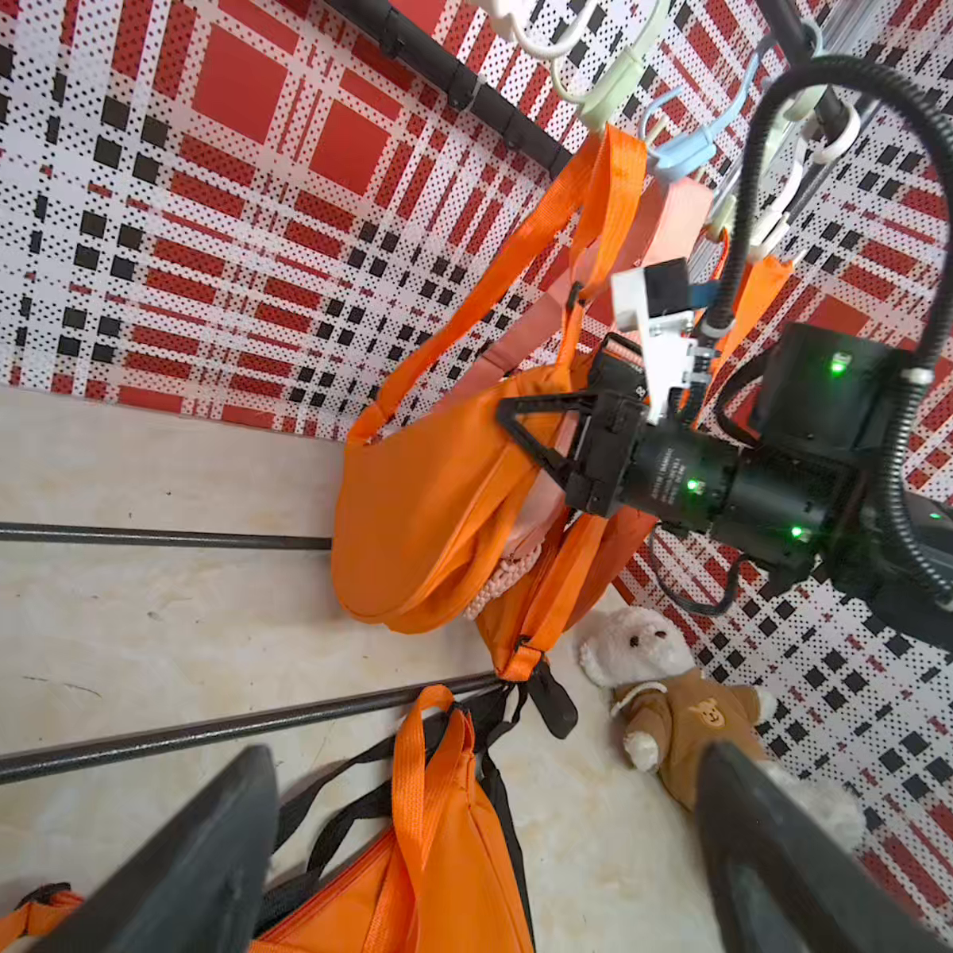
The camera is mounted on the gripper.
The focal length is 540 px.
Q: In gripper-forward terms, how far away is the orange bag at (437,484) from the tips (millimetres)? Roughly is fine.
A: 286 millimetres
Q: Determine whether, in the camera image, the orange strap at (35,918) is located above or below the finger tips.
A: below
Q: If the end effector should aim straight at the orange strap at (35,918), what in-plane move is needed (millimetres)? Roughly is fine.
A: left by 216 millimetres / down by 206 millimetres
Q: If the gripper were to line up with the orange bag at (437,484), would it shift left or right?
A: left
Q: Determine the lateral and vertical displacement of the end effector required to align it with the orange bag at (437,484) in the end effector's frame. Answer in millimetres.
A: left by 35 millimetres / down by 98 millimetres
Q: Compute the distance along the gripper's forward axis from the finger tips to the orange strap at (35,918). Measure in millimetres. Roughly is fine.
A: 76 millimetres
